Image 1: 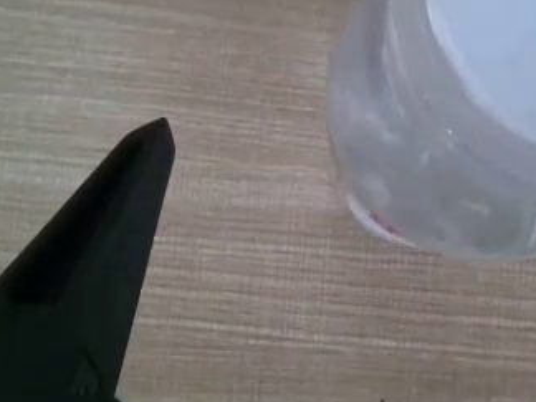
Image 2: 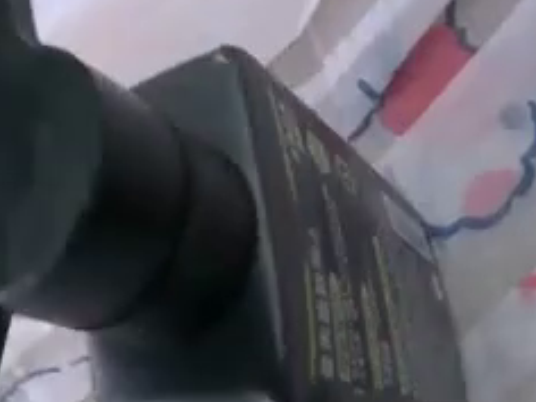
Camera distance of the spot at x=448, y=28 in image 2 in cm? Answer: 22.8 cm
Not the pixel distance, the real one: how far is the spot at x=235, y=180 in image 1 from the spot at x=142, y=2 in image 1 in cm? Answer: 10.6 cm
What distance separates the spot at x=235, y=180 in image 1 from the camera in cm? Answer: 26.8 cm
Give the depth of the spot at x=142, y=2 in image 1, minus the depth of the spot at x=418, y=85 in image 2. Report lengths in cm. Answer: 5.4 cm
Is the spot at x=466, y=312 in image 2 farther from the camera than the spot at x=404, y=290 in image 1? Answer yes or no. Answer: no
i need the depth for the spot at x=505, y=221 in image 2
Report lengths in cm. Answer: 20.7 cm
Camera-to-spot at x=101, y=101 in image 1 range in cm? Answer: 27.8 cm
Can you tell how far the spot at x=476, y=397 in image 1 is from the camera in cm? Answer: 24.9 cm
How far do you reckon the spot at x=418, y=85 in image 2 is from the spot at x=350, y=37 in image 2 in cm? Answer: 2.7 cm
